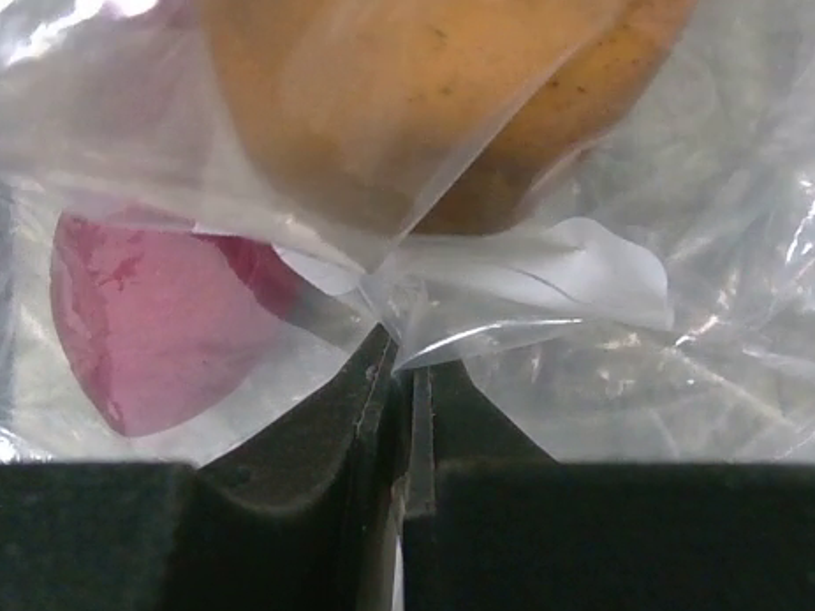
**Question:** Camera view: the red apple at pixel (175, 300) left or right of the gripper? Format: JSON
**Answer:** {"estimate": "left"}

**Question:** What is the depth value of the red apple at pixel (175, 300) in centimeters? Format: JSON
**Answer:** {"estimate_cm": 14.7}

